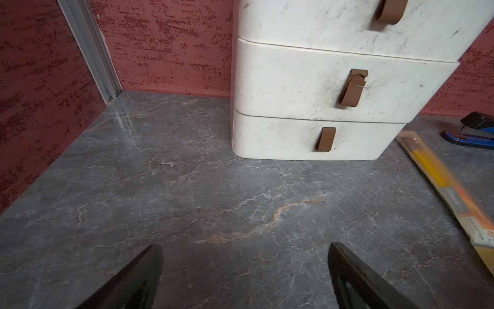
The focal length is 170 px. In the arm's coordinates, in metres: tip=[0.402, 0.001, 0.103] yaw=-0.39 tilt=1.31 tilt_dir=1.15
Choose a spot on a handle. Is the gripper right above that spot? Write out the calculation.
Handle: pixel (390, 11)
Where the gripper would land: (235, 294)
Gap right in the image: about 0.119 m
Gap up in the image: about 0.154 m
Image right, in the arm's axes = (cos(yaw), sin(yaw)) = (cos(-0.39), sin(-0.39)) = (0.925, -0.380)
Image up, in the arm's axes = (-sin(yaw), cos(yaw)) = (0.380, 0.925)
Move = gap right * image right + gap up * image up = 0.119 * (0.925, -0.380) + 0.154 * (0.380, 0.925) = (0.169, 0.097) m
New position = tip + move = (0.402, 0.001) + (0.169, 0.097) = (0.571, 0.098) m
Distance to move = sqrt(0.169^2 + 0.097^2) = 0.195 m
Lined up (within 0.02 m)? 0.195 >= 0.02, so no
